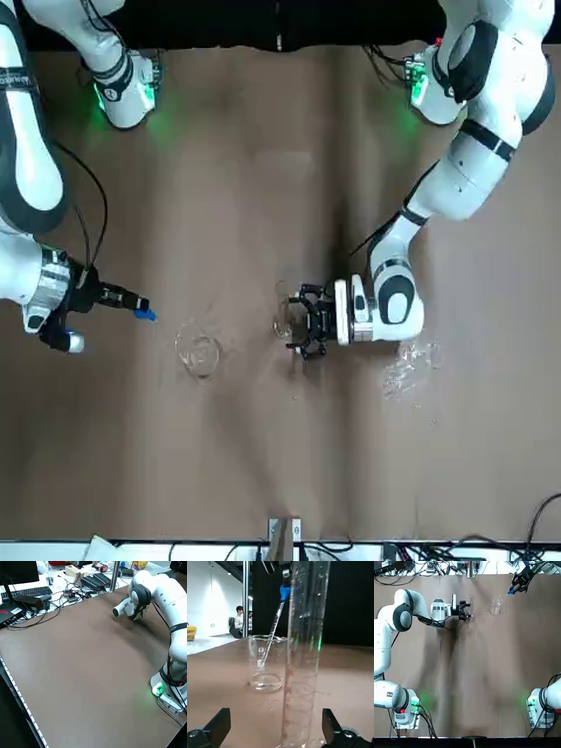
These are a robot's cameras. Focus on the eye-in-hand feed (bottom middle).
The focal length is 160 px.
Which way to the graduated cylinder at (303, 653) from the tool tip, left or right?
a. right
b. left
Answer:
a. right
